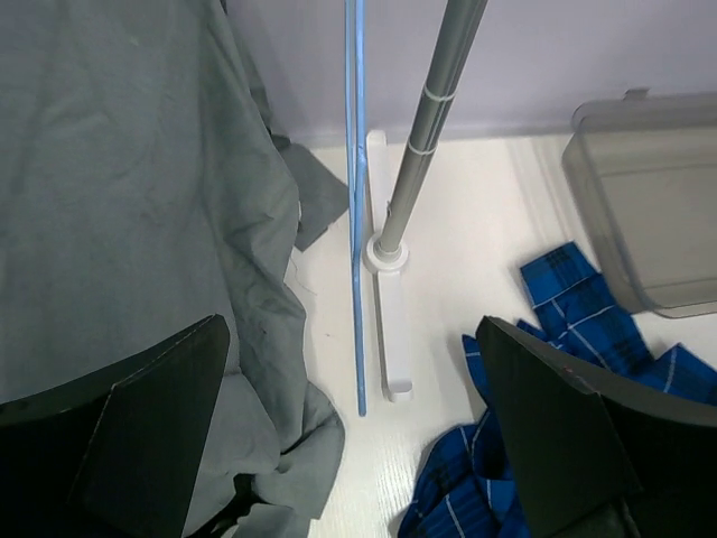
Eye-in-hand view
Input: Which has the lower depth value, point (689, 146) or point (96, 400)?
Output: In the depth comparison of point (689, 146) and point (96, 400), the closer one is point (96, 400).
Input: Along the camera's viewing axis, how much farther is point (370, 462) than point (250, 401)? In millimeters, please. No need to be exact.
Output: The depth gap between point (250, 401) and the farther point (370, 462) is 97 millimeters.
Input: How far is point (206, 427) from me, looking through this camera? In millimeters, please. No need to be exact.
Output: The scene depth at point (206, 427) is 130 millimeters.
